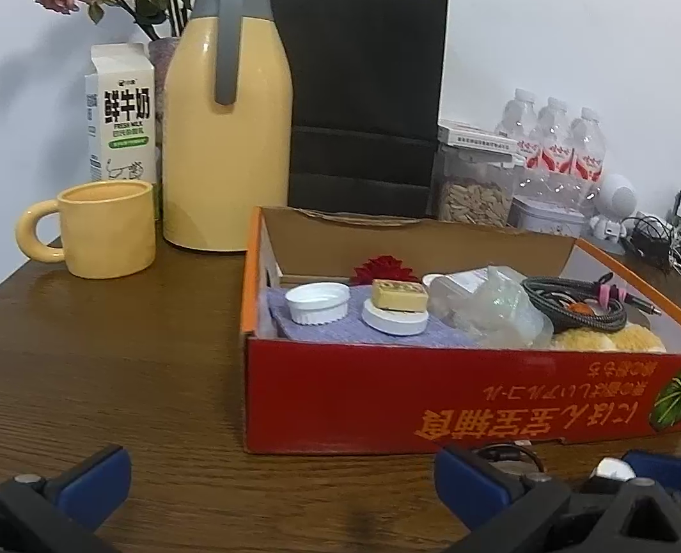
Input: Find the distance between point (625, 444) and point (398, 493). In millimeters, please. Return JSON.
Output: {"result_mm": 170}
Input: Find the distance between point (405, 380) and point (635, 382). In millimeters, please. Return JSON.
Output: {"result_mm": 152}
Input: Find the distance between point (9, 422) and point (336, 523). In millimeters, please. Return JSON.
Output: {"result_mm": 195}
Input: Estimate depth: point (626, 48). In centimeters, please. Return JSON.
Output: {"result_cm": 66.4}
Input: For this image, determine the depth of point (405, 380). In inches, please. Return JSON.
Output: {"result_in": 8.5}
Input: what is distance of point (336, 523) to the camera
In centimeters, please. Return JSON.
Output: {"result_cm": 19.6}
